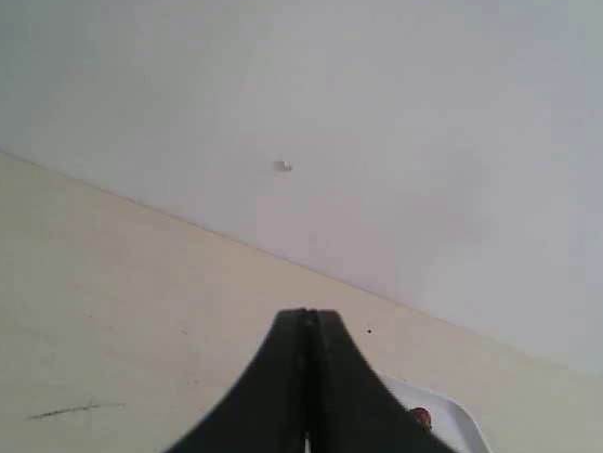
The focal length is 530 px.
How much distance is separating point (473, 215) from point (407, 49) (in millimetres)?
259

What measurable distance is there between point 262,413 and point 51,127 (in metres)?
0.64

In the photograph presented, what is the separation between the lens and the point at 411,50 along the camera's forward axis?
0.63 m

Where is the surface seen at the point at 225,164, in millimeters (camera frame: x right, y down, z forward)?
(-96, -79, 675)

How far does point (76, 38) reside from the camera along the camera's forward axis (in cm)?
58.5

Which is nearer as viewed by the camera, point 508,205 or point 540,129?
point 540,129

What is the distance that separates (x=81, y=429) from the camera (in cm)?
36.3

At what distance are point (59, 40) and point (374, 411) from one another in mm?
621

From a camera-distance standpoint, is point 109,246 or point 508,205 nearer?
point 109,246

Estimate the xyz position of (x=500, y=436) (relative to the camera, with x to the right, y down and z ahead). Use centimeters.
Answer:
(22.6, 23.7, 61.6)

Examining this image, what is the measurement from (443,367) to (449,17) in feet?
1.42

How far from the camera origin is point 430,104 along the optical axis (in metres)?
0.67

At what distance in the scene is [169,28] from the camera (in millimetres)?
591

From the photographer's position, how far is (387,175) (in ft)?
2.33

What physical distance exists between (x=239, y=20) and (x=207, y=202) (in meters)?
0.23

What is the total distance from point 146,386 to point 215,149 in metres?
0.33

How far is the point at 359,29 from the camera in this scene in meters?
0.61

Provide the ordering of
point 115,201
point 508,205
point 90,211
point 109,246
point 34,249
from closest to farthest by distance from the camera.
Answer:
1. point 34,249
2. point 109,246
3. point 90,211
4. point 115,201
5. point 508,205

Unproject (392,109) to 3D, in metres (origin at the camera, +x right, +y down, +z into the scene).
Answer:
(0.115, -0.147, 0.667)

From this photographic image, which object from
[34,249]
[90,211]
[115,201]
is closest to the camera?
[34,249]

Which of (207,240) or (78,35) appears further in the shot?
(207,240)

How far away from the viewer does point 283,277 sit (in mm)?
698

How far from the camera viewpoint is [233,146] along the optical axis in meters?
0.67
